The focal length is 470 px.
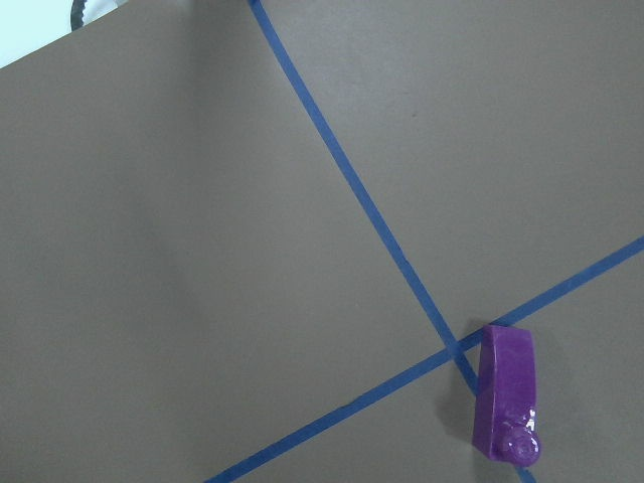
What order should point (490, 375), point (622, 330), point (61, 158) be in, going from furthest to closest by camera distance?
point (61, 158), point (622, 330), point (490, 375)

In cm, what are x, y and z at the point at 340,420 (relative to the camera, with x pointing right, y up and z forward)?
(1.4, -14.1, 37.5)

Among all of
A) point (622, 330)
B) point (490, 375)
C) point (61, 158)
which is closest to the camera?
point (490, 375)

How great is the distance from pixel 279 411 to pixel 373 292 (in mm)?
123

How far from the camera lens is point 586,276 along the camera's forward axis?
387 millimetres

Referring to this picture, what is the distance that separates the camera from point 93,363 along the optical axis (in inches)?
15.11

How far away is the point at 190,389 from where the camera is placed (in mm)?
380

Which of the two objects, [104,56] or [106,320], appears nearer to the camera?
[106,320]

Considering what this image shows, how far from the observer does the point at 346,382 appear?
379 mm

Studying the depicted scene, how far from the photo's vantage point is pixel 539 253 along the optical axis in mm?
390

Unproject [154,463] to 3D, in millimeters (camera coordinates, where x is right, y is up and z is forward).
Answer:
(-134, -175, 372)

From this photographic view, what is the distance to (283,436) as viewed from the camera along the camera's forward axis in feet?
1.228

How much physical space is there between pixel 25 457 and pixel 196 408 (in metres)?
0.145

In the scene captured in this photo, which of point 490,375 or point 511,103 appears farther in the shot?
point 511,103

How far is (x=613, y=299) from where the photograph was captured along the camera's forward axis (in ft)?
1.259

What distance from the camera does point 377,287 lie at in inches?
15.30

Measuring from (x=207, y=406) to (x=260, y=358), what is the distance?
0.056m

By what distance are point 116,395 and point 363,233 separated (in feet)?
0.795

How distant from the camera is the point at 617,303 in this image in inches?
15.09

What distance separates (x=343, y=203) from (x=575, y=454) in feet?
0.893

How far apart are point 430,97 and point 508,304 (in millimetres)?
190

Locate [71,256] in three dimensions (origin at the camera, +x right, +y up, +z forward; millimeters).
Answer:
(-212, -10, 397)
